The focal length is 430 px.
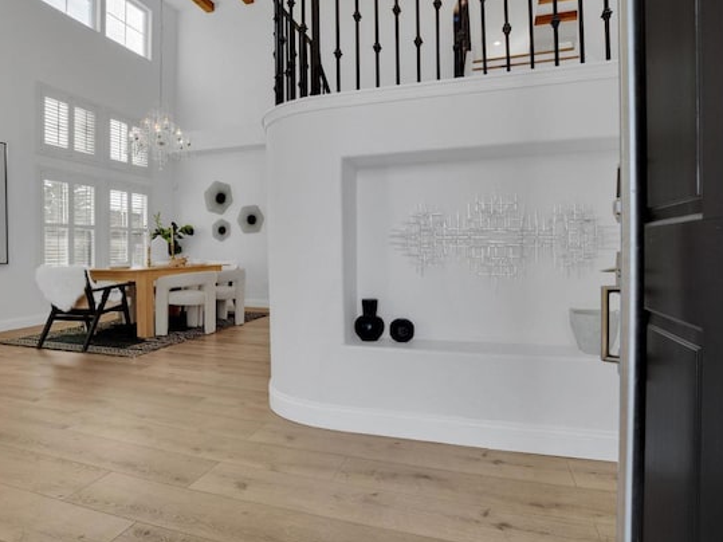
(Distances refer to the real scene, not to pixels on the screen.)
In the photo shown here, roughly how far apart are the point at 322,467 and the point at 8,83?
6064mm

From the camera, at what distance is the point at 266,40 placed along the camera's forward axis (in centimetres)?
739

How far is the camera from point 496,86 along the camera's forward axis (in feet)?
6.68

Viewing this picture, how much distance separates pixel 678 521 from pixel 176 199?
839 cm

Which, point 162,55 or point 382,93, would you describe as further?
point 162,55

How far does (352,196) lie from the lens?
96.0 inches

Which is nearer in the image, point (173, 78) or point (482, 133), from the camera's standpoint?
point (482, 133)

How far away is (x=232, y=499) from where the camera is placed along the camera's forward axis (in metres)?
1.65

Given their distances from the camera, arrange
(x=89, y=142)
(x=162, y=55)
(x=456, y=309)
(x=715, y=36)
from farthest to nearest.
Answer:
(x=162, y=55)
(x=89, y=142)
(x=456, y=309)
(x=715, y=36)

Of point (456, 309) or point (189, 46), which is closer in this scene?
point (456, 309)

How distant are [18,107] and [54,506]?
5.58 metres

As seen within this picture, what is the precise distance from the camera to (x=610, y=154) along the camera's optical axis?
7.34 feet

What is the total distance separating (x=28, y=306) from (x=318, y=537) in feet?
18.9

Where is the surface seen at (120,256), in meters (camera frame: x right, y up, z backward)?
(-3.91, 0.23, -6.92)

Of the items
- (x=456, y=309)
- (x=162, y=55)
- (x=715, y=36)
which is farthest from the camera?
(x=162, y=55)

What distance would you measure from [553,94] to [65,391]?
3.43 meters

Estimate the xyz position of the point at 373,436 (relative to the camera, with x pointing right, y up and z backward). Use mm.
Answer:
(60, -850, -2239)

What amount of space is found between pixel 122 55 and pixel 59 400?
6.25 metres

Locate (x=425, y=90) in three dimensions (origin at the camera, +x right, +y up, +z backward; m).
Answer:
(0.32, 0.89, -2.13)

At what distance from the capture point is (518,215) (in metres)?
2.33

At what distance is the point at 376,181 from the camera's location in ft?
8.21

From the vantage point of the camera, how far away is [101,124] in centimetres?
644

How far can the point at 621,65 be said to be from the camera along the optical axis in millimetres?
786
